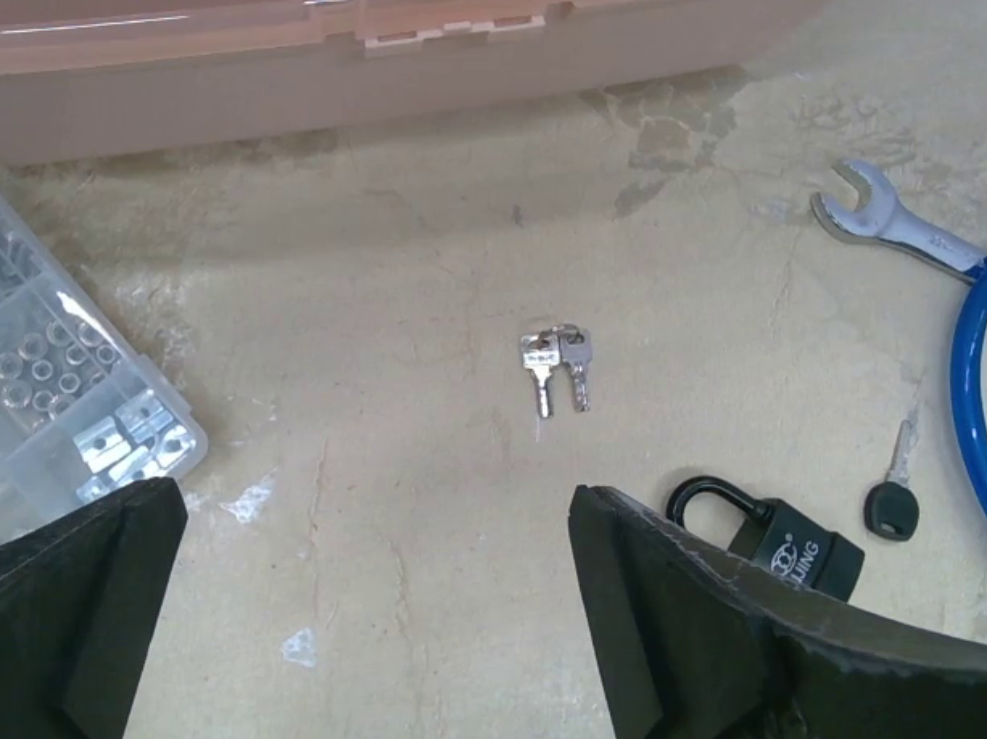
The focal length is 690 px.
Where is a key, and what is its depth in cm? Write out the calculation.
Pixel: (538, 345)
Edge pixels: (538, 334), (550, 416)
Apparent size = √((550 − 538)² + (416 − 334)²) = 83 px
Physical size ≈ 4.0 cm
Distance = focal length × physical size / apparent size = 690 × 4.0 / 83 = 33.3 cm
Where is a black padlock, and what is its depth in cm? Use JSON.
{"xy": [781, 540], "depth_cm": 32.0}
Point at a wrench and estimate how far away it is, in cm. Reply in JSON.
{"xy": [879, 224], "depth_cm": 36.7}
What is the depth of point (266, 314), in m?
0.33
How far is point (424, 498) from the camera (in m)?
0.33
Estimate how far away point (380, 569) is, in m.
0.32
